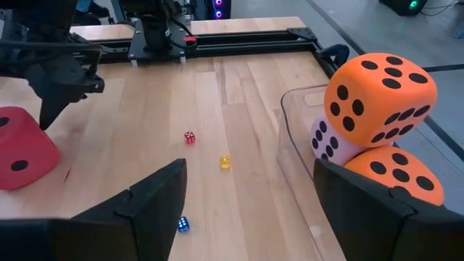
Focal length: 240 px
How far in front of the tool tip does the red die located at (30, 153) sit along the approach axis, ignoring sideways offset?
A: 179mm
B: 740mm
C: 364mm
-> A
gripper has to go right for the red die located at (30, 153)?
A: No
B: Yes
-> A
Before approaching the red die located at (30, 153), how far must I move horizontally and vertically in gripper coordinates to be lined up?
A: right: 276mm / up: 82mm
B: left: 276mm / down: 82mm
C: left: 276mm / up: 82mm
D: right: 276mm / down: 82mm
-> B
